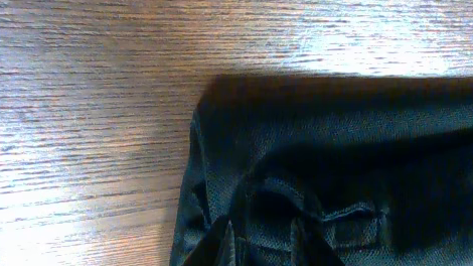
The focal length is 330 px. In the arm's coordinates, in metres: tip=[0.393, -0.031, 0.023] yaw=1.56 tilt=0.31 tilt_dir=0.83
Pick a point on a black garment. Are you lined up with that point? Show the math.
Black garment: pixel (429, 180)
Going straight down, the gripper lands at: (248, 173)
Error right in the image ≈ 0.078 m
Error up in the image ≈ -0.022 m
Image right, in the arm's axes = (cos(yaw), sin(yaw)) = (cos(1.56), sin(1.56)) = (0.011, 1.000)
Image up, in the arm's axes = (-sin(yaw), cos(yaw)) = (-1.000, 0.011)
Move = error right × image right + error up × image up = 0.078 × (0.011, 1.000) + (-0.022) × (-1.000, 0.011) = (0.023, 0.078) m
Goal = tip + move = (0.393, -0.031) + (0.023, 0.078) = (0.416, 0.047) m
Length of the move = √(0.023² + 0.078²) = 0.081 m
Lined up (within 0.02 m)? 0.081 ≥ 0.02, so no
